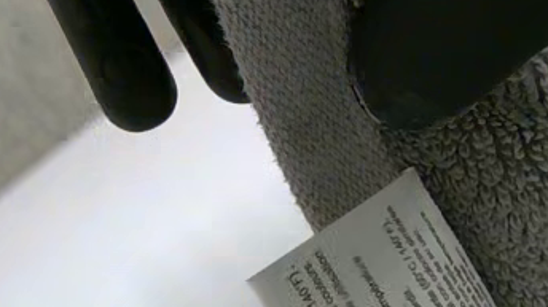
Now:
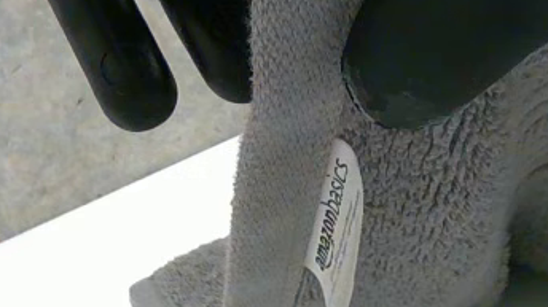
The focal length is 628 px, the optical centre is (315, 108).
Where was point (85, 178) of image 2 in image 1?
[55, 118]
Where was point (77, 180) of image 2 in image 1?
[47, 122]
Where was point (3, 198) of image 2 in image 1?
out of view
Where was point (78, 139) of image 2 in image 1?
[35, 79]
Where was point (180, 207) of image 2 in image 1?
[167, 132]
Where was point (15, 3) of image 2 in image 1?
out of view
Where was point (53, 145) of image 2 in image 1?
[10, 93]
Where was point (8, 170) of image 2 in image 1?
out of view
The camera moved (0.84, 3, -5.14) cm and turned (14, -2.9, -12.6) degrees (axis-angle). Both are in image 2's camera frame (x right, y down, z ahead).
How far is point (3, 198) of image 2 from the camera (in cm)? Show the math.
Same point in image 1: out of view, so can't triangulate
Depth by eye ~ 61.0 cm
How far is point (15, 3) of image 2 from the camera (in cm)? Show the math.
Same point in image 1: out of view, so can't triangulate
Depth by eye ~ 59.2 cm
